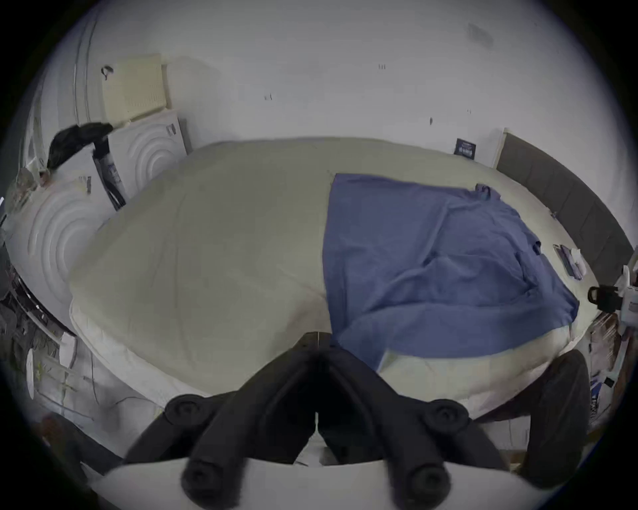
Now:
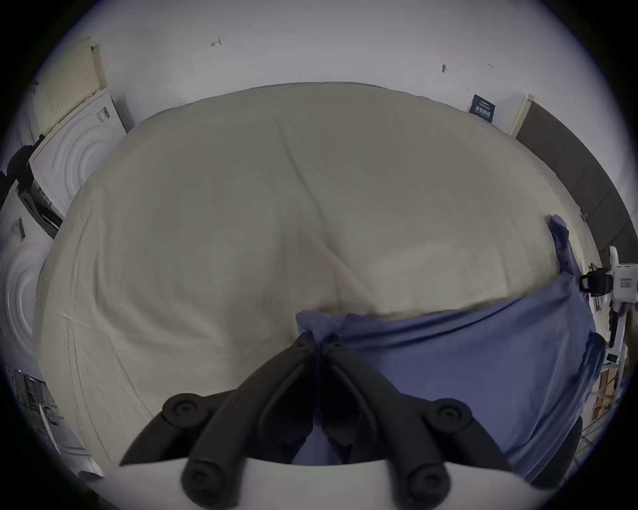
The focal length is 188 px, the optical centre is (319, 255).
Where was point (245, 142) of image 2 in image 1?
[308, 168]
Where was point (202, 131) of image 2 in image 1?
[274, 159]
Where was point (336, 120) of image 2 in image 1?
[354, 161]
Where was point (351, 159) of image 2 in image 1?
[362, 178]
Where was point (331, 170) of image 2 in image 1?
[353, 181]
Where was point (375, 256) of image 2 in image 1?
[371, 204]
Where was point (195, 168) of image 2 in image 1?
[283, 175]
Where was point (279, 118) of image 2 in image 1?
[323, 159]
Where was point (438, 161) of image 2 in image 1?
[408, 179]
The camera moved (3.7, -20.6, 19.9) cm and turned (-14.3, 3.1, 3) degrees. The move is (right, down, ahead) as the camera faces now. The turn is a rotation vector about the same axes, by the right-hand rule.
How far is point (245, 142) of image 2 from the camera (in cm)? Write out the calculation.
Same point in image 1: (308, 168)
Lens distortion: too large to triangulate
Estimated depth ~ 23.8 cm
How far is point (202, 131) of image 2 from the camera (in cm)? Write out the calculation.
Same point in image 1: (274, 159)
Lens distortion: too large to triangulate
Estimated depth ~ 28.6 cm
